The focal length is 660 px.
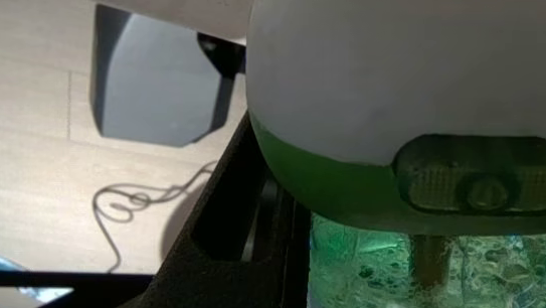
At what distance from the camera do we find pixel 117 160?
59.00 inches

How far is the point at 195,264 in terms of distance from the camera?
9.1cm

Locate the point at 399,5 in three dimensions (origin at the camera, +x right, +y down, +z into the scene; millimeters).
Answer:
(14, -16, 69)

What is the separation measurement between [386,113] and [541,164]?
1.8 cm

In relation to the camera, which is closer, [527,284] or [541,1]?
[541,1]

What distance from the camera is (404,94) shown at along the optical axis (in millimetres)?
70

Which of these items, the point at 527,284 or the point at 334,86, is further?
the point at 527,284

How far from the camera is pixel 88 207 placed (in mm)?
1638

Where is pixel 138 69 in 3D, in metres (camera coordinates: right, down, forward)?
(-0.182, -0.118, 0.945)

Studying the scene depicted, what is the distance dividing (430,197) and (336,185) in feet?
0.039

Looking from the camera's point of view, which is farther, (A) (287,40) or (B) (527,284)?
(B) (527,284)

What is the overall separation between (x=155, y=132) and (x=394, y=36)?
989 millimetres

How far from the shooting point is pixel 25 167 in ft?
5.052

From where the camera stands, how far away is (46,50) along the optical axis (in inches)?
49.99

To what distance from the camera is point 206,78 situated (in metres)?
0.940

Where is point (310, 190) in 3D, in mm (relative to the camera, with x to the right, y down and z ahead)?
(5, 4, 83)

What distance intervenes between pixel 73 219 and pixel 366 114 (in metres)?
1.682

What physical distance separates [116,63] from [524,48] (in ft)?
3.001

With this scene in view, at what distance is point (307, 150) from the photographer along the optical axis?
7.8 centimetres

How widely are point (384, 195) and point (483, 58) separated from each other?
20mm

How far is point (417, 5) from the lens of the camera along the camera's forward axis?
0.225 ft
